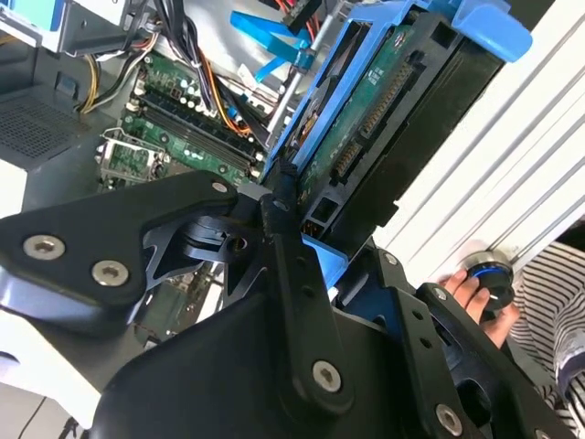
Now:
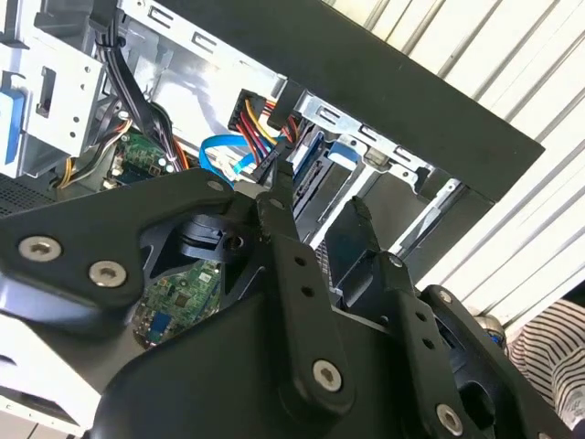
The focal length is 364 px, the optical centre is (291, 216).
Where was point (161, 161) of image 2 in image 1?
[182, 83]
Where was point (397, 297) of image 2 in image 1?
on the gripper
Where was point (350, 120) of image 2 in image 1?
out of view
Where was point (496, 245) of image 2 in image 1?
[503, 174]
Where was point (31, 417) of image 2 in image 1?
hidden
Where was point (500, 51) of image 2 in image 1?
out of view
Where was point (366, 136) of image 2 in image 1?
out of view
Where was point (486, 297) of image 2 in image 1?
[492, 232]
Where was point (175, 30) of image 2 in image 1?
out of view
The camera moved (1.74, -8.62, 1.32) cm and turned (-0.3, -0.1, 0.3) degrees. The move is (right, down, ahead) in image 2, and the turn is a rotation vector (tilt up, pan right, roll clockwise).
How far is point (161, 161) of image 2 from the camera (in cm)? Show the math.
Same point in image 1: (182, 83)
Lens distortion: small
Without the rotation = (182, 83) rotated by (0.3, 0.1, -0.3) degrees = (182, 81)
Shift in y = 81 − 161 = -80 px
Pixels from centre = 81 − 216 = -135 px
Depth = (focal length × move down − pixels from centre × move ahead) / shift = (364 × (-8.62) − (-135) × 1.32) / (-80) = (-3137.68 − (-178.2)) / (-80) = -2959.48 / (-80) = 37.0 cm
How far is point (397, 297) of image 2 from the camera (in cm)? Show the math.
Same point in image 1: it moves with the camera, so can't triangulate
Depth ≈ 10.2 cm
